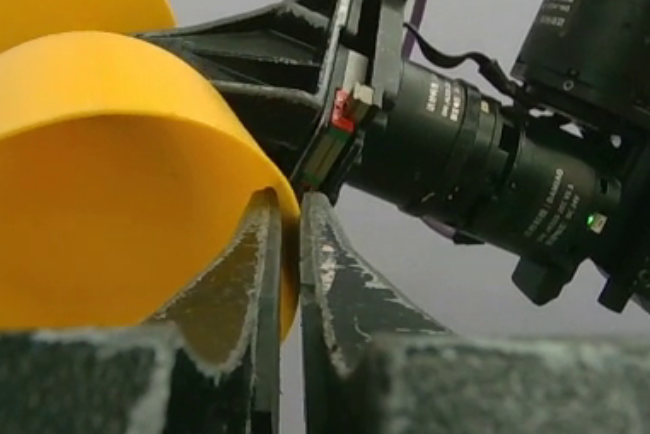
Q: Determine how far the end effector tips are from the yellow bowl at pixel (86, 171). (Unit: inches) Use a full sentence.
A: Measured at the fingertips, my distance to the yellow bowl at pixel (86, 171) is 2 inches.
